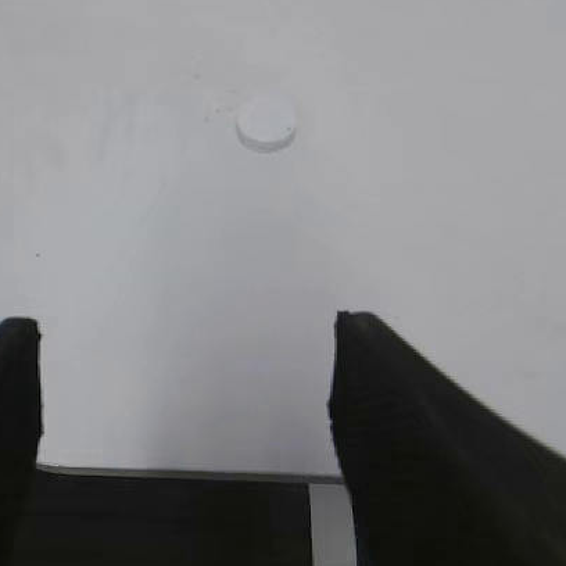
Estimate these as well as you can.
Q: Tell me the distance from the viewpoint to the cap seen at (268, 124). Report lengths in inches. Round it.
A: 18 in
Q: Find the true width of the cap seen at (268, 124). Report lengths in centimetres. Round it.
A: 4 cm
